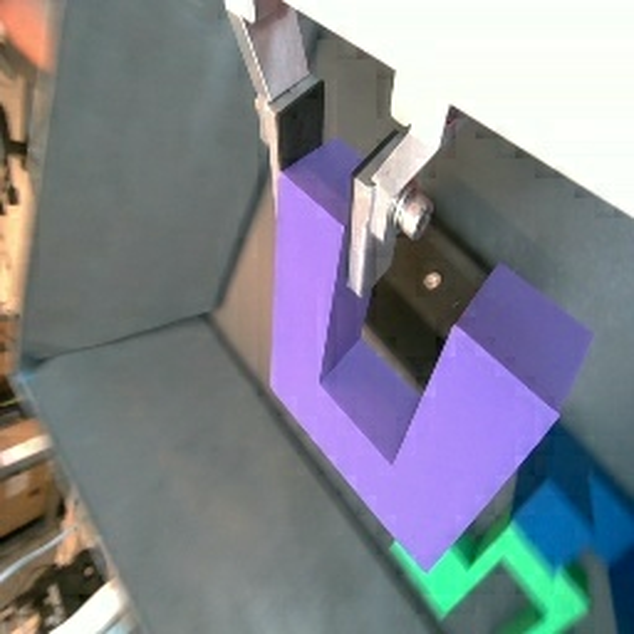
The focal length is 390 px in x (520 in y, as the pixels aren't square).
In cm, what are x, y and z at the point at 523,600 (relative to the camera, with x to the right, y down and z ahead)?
(18.0, 17.9, 32.1)

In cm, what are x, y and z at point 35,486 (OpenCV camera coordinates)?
(-180.7, 84.2, 252.1)

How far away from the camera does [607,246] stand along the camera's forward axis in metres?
0.27

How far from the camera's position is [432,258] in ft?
1.07

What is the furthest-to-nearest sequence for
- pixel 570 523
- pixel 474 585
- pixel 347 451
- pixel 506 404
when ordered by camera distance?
1. pixel 474 585
2. pixel 570 523
3. pixel 347 451
4. pixel 506 404

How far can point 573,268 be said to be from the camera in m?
0.28

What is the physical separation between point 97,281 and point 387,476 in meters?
0.40

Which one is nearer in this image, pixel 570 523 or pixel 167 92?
pixel 570 523

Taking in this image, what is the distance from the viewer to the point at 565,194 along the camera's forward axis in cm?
27.5

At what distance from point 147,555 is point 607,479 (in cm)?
40.7

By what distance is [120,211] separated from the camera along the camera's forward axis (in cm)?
40.9

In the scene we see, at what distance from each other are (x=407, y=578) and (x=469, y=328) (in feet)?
1.11

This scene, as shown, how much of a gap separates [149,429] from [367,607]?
27.2 centimetres

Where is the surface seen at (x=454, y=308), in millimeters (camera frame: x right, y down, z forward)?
(120, -5, 320)

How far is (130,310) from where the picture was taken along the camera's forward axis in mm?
460

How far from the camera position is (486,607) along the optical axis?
1.112ft

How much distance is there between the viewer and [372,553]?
38.7cm

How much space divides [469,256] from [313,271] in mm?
179

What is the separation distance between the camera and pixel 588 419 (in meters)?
0.28

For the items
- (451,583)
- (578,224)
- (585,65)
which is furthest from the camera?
(451,583)

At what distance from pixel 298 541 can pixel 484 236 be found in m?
0.28

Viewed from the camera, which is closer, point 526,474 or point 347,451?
point 347,451

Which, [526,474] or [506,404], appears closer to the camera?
[506,404]
